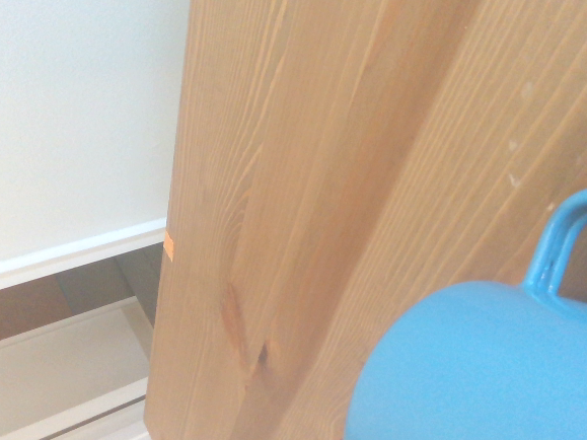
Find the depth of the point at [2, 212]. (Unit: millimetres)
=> 744 mm
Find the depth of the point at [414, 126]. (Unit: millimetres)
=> 219 mm
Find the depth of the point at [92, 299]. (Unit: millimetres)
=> 3211 mm
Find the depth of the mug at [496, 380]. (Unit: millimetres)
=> 129 mm
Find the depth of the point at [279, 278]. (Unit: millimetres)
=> 330 mm
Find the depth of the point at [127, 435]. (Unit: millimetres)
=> 1580 mm
